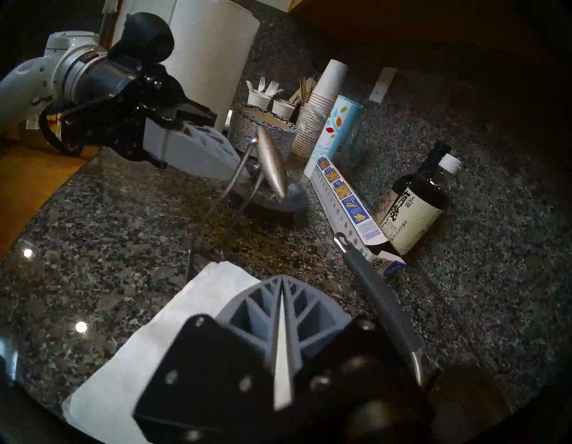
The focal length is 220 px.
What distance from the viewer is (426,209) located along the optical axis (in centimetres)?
31.6

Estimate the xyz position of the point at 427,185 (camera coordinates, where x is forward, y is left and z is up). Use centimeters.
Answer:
(31.5, -22.4, 5.4)

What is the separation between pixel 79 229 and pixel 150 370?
192 millimetres

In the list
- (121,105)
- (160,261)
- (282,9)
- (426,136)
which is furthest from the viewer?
(282,9)

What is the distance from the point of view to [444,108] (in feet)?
1.307

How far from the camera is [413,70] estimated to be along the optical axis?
48.4 cm

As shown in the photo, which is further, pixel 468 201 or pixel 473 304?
pixel 468 201

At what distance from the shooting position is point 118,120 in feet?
0.461

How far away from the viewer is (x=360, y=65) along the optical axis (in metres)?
0.720

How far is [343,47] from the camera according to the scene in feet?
2.791

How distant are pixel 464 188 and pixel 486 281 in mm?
166

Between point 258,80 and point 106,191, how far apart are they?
857 mm

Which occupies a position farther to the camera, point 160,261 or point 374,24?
point 374,24

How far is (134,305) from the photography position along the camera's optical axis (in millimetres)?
175

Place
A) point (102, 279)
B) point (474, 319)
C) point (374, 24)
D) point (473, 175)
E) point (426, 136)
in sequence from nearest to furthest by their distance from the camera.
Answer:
point (102, 279), point (474, 319), point (473, 175), point (426, 136), point (374, 24)

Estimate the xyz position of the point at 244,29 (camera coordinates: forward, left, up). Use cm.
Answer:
(34.2, 6.9, 34.2)

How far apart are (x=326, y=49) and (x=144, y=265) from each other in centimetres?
109.0

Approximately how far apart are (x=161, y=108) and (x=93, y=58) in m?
0.105

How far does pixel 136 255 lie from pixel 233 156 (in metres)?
0.155

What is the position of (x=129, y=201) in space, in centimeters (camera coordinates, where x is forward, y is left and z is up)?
(27.1, 20.4, 2.5)

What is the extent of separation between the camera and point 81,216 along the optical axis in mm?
220

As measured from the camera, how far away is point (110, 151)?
344mm

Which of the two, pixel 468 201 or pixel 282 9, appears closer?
pixel 468 201
